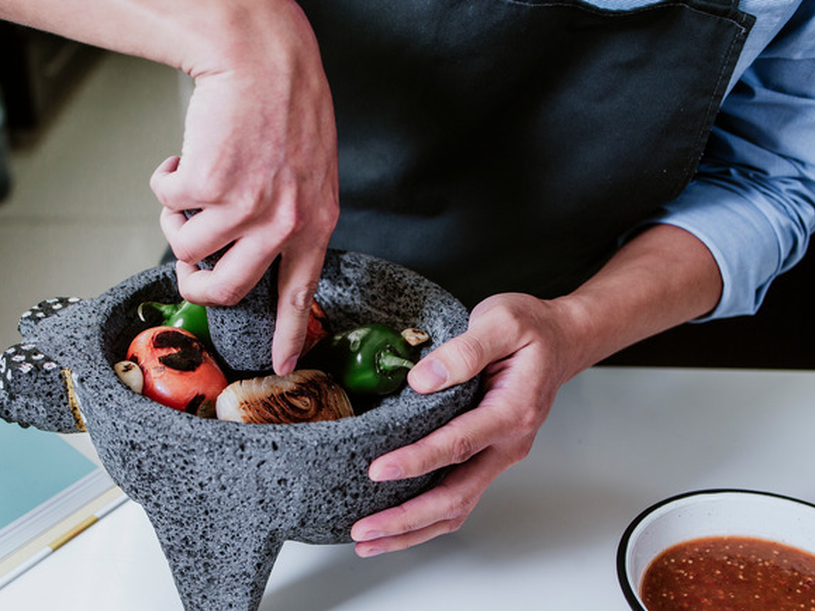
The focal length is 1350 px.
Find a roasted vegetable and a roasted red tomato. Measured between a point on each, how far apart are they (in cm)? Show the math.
Roasted vegetable: at (285, 399), depth ≈ 71.7 cm
Roasted red tomato: at (178, 369), depth ≈ 72.1 cm
Gap across the image ≈ 5.9 cm
Depth gap = 72.1 - 71.7 = 0.4 cm
Distance = √(gap across the image² + depth gap²) = √(5.9² + 0.4²) = 5.9 cm
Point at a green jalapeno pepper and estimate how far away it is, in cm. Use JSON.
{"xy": [365, 359], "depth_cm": 74.0}
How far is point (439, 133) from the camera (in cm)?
94.0
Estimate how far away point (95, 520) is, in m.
0.81
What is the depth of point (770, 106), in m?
0.94
